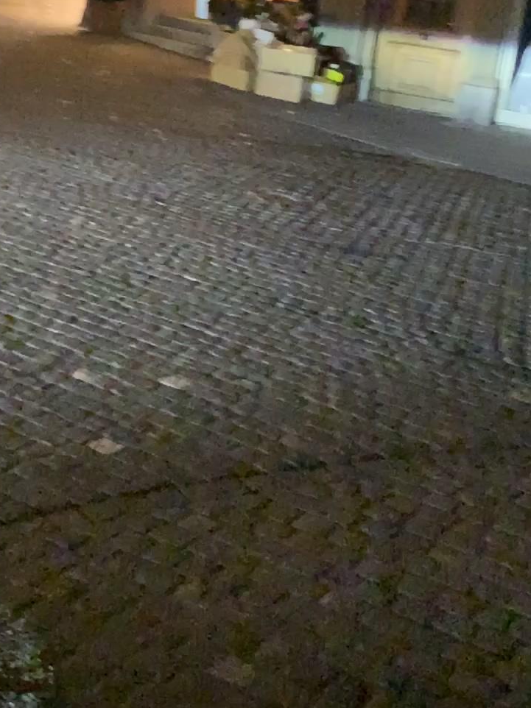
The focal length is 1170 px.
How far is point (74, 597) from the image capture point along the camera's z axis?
266 centimetres

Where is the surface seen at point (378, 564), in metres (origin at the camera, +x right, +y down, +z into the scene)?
(0.28, 0.53, 3.04)

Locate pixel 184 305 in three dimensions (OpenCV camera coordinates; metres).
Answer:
(-0.34, -0.20, 4.88)

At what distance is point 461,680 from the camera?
8.53ft

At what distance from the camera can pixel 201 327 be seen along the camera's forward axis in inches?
184

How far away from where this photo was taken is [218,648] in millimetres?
2565

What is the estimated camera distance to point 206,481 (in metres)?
3.37

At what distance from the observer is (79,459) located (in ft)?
11.1

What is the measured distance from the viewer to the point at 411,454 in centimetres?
379

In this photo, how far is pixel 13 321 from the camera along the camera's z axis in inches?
171

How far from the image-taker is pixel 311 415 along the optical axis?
3.99 m
